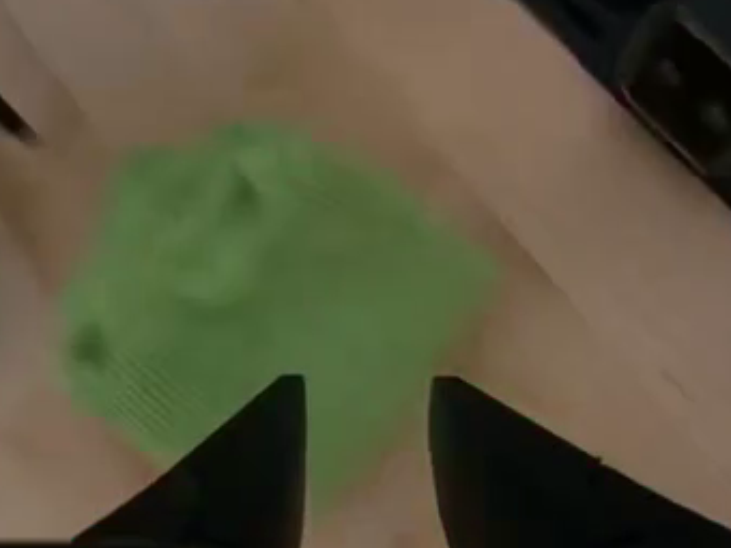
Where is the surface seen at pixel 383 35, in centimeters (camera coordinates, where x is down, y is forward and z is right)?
(-8.6, 25.4, 0.6)

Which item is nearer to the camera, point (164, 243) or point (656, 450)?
point (656, 450)

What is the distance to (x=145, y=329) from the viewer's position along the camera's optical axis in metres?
0.24

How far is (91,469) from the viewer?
229 millimetres

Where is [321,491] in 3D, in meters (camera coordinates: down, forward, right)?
(0.069, 0.220, -0.014)

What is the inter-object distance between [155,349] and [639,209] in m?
0.17

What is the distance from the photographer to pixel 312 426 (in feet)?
0.74

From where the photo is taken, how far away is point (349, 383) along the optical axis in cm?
22.7

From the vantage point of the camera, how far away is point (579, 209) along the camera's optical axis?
9.12 inches

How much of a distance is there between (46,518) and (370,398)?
0.12m

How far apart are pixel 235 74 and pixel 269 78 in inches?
0.53

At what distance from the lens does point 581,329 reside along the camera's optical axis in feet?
0.73

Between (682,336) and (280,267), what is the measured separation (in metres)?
0.13

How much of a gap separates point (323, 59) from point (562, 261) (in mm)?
111

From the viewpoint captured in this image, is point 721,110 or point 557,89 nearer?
point 721,110

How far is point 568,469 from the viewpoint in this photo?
0.244ft

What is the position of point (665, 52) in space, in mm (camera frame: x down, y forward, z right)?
(-64, 208, 86)

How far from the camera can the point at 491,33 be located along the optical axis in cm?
24.9

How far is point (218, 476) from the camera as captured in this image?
69 mm

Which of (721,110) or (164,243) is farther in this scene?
(164,243)

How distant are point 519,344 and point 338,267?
0.210 ft
